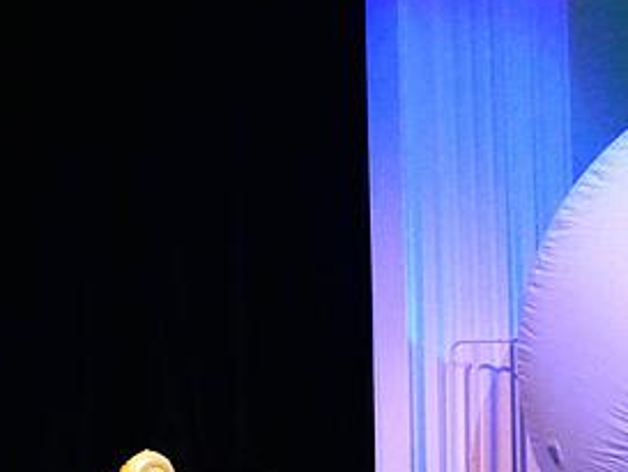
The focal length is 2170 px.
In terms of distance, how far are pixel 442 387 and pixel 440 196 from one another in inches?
28.4

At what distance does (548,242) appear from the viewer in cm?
633

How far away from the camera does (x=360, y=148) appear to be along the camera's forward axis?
828 cm

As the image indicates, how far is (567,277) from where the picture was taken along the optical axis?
240 inches

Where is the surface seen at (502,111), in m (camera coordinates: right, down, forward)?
(0.74, -0.48, 8.45)

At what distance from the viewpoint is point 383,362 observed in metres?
8.17

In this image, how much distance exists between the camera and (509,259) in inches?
332

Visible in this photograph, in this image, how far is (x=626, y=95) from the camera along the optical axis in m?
9.88

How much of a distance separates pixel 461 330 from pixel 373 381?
38cm

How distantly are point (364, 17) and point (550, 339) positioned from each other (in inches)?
97.7

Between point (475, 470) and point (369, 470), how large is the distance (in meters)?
0.41

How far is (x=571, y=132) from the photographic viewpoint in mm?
9117

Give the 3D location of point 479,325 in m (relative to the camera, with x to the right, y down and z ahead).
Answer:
(0.63, 0.34, 8.28)

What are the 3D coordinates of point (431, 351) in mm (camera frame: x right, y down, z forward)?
(441, 432, 8176)

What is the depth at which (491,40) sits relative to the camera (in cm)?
842

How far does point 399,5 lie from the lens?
26.7ft
